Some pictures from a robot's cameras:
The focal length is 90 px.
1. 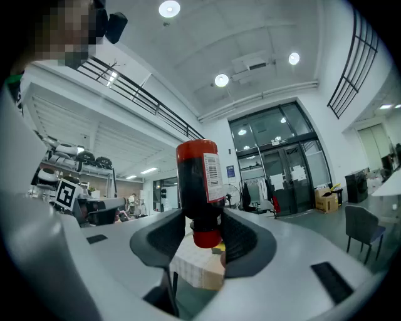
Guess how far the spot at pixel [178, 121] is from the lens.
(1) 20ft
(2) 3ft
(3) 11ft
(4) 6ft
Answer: 3
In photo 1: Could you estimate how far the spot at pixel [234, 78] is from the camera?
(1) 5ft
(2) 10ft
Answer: 2
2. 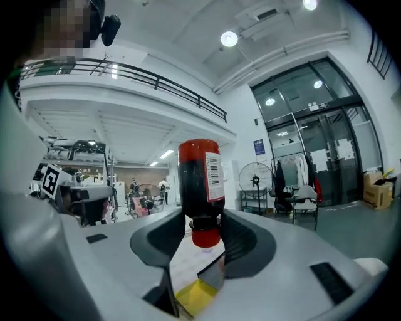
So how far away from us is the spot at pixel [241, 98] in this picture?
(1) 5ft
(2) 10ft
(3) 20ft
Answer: 2
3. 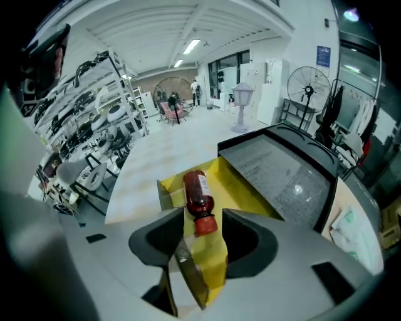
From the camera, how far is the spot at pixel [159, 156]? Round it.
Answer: 1ft
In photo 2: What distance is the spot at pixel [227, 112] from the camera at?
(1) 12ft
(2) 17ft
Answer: 1
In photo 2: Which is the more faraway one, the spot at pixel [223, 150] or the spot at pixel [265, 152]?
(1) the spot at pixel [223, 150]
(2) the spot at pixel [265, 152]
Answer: 1
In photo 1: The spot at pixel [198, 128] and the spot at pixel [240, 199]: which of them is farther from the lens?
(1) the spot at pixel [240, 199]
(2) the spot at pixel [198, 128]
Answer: 2
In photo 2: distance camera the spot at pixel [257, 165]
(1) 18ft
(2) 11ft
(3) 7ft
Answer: 3
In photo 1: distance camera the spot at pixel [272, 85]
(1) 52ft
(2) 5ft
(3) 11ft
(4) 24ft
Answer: 3
